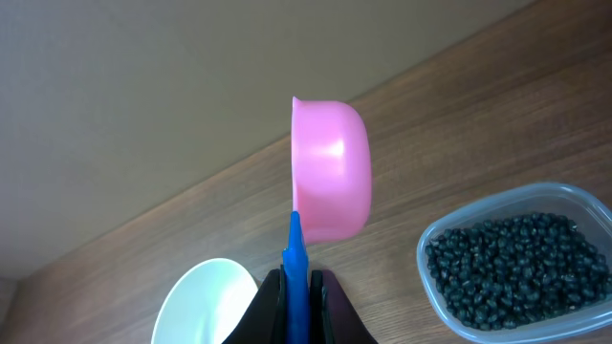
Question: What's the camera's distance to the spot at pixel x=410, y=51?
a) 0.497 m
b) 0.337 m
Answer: a

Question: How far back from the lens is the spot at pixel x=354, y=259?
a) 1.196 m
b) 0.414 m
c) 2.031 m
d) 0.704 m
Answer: b

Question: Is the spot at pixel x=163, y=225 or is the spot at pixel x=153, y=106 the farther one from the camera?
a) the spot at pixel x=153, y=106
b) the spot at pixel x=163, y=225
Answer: b

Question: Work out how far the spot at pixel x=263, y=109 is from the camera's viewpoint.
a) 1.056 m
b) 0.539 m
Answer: b

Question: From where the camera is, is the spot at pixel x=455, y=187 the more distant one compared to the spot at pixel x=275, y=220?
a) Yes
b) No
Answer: b

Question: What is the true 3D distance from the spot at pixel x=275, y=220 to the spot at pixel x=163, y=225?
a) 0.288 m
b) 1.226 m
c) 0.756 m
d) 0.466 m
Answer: a

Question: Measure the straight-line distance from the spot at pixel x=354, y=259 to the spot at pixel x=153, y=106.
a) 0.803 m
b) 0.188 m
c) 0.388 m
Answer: c

